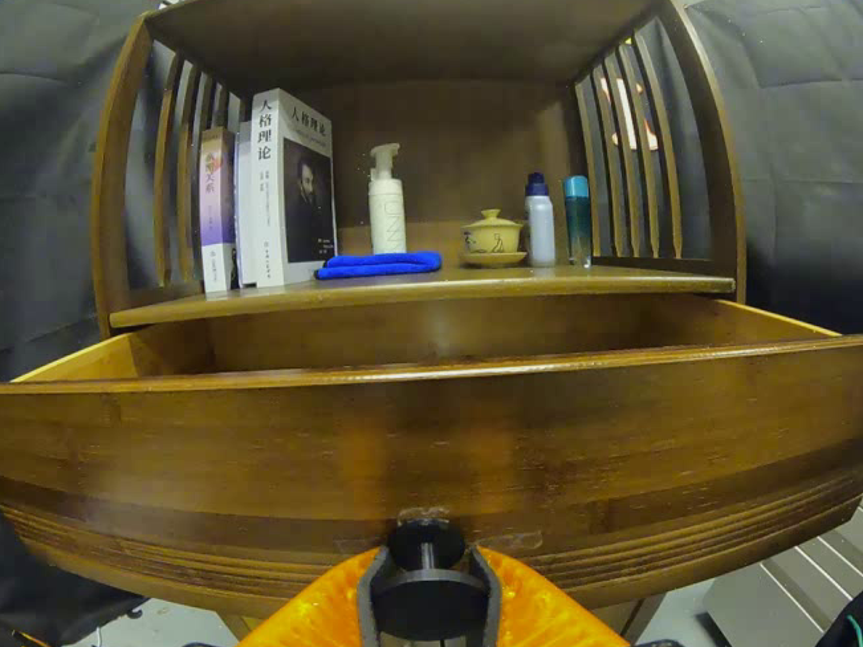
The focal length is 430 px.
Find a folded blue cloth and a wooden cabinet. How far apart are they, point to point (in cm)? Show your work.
Folded blue cloth: pixel (378, 264), depth ≈ 48.1 cm
Wooden cabinet: pixel (418, 49), depth ≈ 43.2 cm
Offset in the image plane ≈ 36.5 cm
Depth offset = 48.1 − 43.2 = 4.9 cm
Distance = √(offset in the image plane² + depth offset²) = √(36.5² + 4.9²) = 36.8 cm
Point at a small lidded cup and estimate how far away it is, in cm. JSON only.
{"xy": [493, 239], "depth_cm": 49.9}
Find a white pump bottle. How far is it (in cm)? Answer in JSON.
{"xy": [387, 202], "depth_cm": 50.2}
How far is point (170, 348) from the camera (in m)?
0.35
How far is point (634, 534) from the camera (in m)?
0.15
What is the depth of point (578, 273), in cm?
35.1
